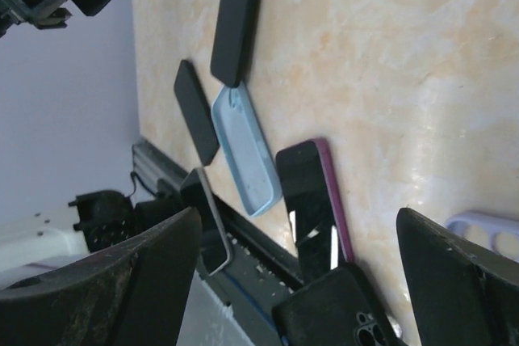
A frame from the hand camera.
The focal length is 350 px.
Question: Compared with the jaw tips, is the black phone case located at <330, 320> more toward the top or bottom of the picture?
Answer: bottom

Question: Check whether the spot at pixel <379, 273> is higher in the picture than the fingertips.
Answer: no

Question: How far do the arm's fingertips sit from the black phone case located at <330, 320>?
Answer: 194 mm

